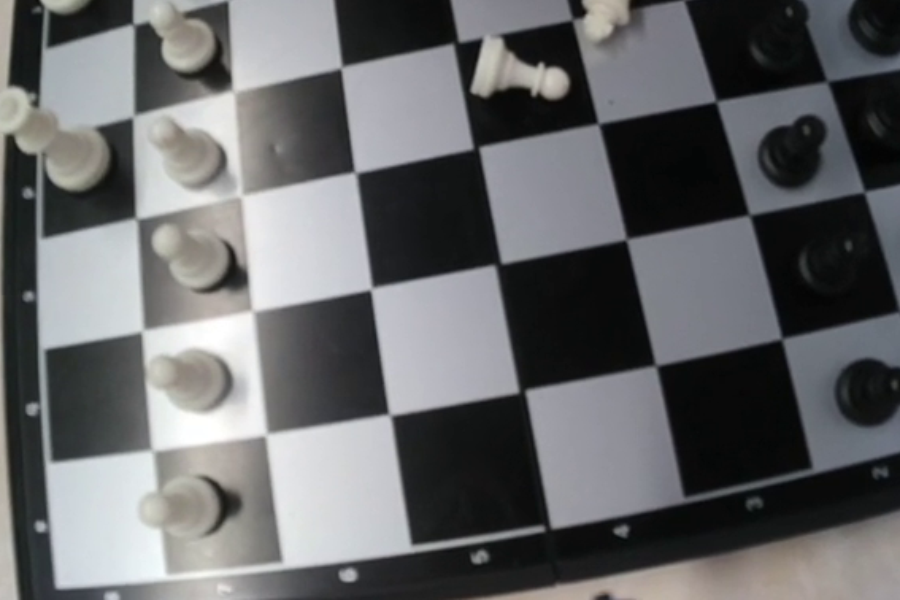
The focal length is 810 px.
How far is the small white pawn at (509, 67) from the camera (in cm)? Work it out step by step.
Real size ≈ 2.3 cm
Opposite edges: (476, 66), (563, 70)
Size in pixels = sqrt((563 - 476)^2 + (70 - 66)^2) = 87 px
Distance = focal length * real size / size in pixels = 810 * 2.3 / 87 = 21.4 cm
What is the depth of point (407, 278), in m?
0.201
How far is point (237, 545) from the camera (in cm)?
18.7
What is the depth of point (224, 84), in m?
0.224
